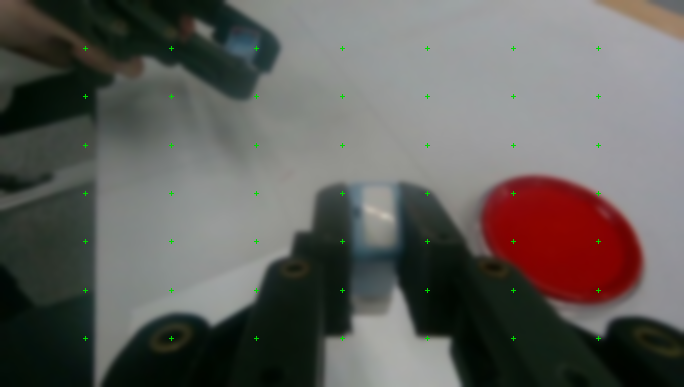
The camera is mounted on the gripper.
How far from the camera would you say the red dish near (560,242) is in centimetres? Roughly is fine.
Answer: 18 cm.
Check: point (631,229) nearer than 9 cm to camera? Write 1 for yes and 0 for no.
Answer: 0
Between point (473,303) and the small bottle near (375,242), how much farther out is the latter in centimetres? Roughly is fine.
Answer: 2 cm.
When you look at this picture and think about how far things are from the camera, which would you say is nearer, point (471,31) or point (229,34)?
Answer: Point (229,34).
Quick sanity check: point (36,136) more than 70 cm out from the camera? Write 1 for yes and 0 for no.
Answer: 1
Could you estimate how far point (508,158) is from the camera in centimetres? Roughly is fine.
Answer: 23 cm.
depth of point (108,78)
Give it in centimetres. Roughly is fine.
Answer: 24 cm.
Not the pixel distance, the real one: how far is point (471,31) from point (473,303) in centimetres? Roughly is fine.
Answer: 34 cm.
